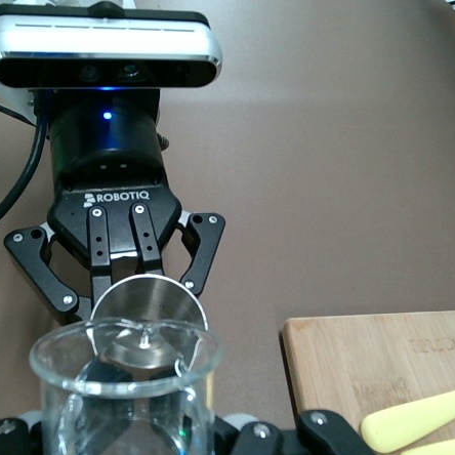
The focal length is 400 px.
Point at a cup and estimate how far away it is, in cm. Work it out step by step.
Location: (129, 417)
Edge pixels: (42, 405), (210, 405)
Size in the image = 210 − 42 = 168 px
True size ≈ 4.8 cm
Distance from the camera = focal length × true size / size in the image = 400 × 4.8 / 168 = 11.4 cm
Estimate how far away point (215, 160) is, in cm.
41.3
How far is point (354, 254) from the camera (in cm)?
34.3
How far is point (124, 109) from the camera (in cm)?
21.9
